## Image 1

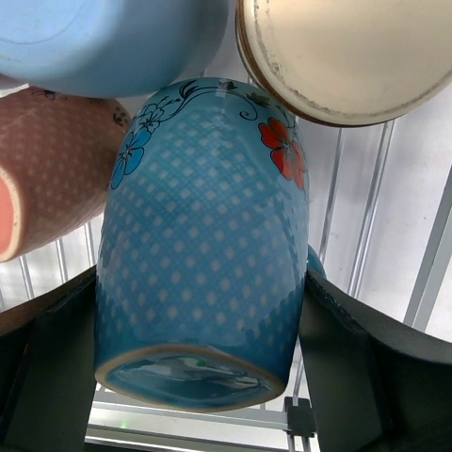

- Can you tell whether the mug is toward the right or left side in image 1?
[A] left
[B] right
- [A]
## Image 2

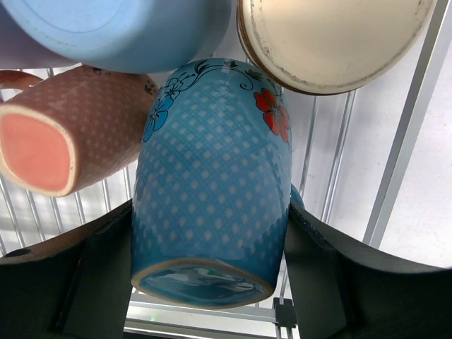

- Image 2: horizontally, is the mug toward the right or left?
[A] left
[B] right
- [A]
